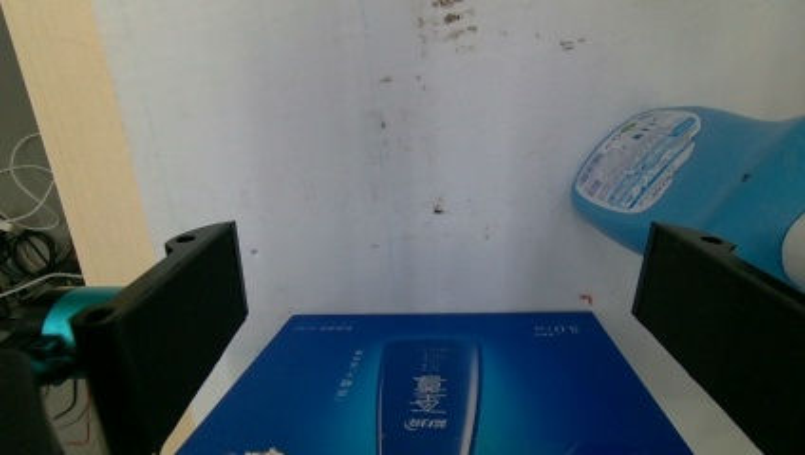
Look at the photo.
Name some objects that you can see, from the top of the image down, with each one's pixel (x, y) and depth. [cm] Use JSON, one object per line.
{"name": "blue plastic bottle", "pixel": [735, 179], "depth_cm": 15.0}
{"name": "black cable", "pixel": [27, 254], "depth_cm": 116.0}
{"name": "blue box", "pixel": [460, 383], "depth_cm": 24.5}

